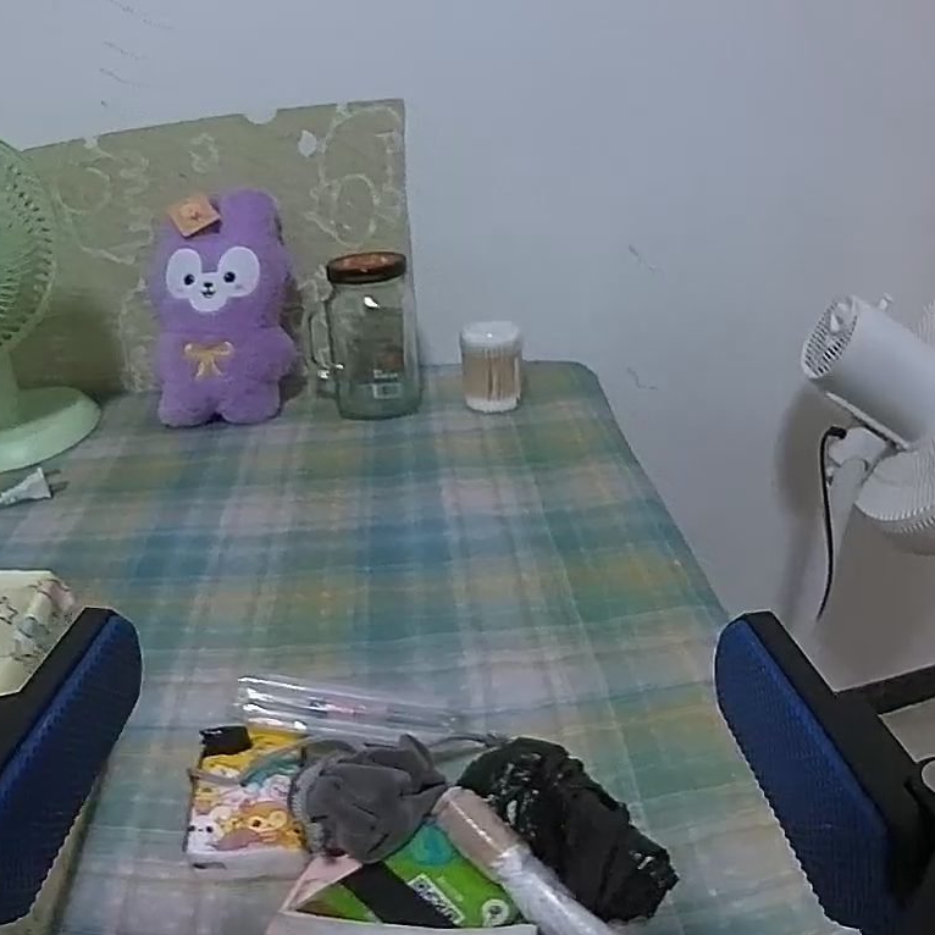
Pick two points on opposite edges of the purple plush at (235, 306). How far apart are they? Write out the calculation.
True size: about 12.1 cm
Edges: (156, 313), (283, 303)
Size in the image = sqrt((283 - 156)^2 + (313 - 303)^2) = 127 px
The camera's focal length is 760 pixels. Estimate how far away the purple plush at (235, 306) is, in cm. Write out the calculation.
Depth = focal length * true size / size in the image = 760 * 12.1 / 127 = 72.4 cm
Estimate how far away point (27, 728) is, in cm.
7.7
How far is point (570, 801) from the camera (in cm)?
24.8
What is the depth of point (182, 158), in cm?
69.5
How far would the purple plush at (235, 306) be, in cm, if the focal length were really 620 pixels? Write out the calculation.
Depth = focal length * true size / size in the image = 620 * 12.1 / 127 = 59.1 cm
